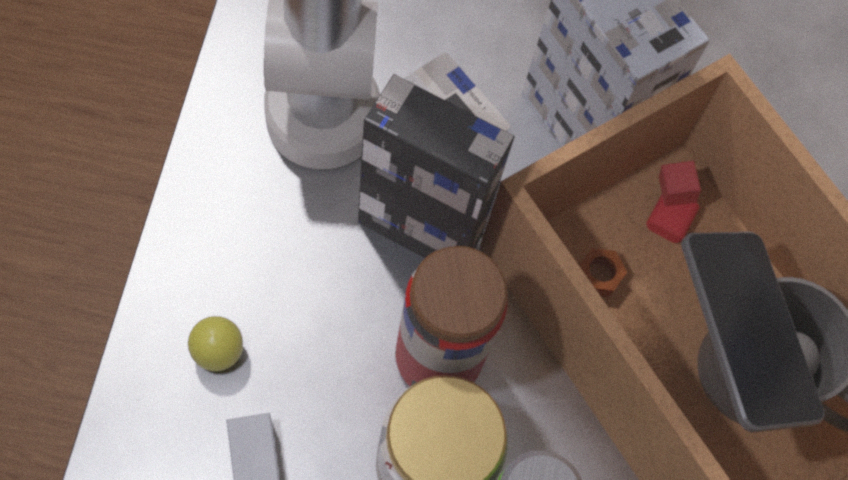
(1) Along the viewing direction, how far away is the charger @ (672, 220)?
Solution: 0.893 m
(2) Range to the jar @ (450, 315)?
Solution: 0.716 m
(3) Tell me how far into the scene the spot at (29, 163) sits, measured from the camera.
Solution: 1.877 m
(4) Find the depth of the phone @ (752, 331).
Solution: 0.777 m
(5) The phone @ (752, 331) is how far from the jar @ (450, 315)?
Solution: 0.213 m
